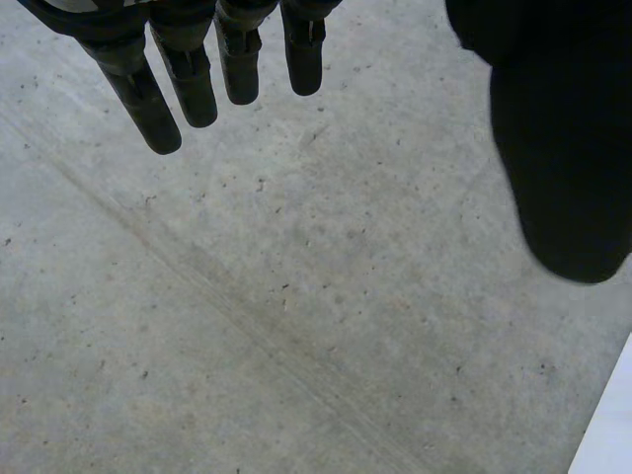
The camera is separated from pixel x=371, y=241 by five hundred ninety-six millimetres.
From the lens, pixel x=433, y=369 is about five hundred twenty-one millimetres away.
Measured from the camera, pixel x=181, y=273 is five hundred sixty-six millimetres away.
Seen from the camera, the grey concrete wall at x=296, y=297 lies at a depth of five hundred fifty-six millimetres.
